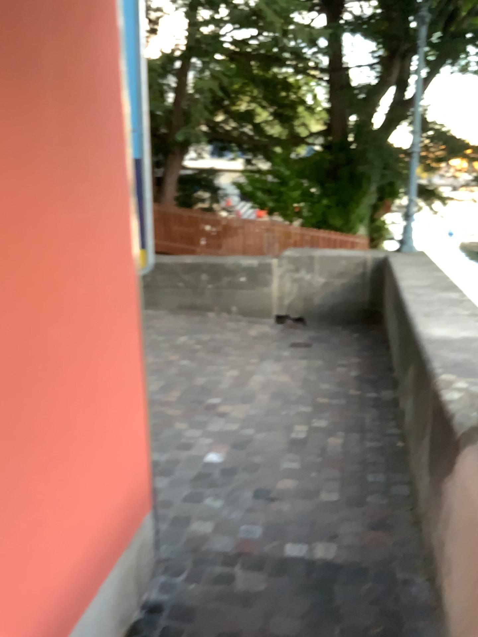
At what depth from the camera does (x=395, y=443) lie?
9.80 ft

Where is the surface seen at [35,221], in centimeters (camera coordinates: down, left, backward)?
(-20, 45, -118)

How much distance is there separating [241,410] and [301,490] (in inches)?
40.2

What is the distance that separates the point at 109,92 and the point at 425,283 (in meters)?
3.10

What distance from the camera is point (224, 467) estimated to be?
2.77m

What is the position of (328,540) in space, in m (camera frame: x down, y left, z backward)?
(0.93, -0.37, -2.18)

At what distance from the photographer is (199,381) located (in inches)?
160

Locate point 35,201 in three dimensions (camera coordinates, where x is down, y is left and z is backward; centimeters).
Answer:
(-24, 45, -118)

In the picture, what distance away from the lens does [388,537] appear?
86.3 inches

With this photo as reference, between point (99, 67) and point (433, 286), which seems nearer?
point (99, 67)

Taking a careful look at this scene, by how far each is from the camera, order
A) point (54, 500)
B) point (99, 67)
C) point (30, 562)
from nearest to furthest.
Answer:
point (30, 562)
point (54, 500)
point (99, 67)

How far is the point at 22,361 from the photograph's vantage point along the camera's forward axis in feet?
3.77

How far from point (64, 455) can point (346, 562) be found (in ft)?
4.11

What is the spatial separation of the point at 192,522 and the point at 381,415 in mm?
1567

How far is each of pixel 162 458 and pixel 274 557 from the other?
0.98 m

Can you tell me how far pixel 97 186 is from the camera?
1.47 m

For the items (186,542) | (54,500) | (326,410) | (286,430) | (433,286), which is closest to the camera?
(54,500)

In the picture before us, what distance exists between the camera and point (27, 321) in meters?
1.16

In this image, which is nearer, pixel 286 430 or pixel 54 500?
pixel 54 500

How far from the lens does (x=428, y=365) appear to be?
2.20 meters

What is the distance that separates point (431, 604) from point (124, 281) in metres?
1.49

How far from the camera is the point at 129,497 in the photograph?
5.83 ft

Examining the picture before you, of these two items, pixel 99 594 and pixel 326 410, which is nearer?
pixel 99 594
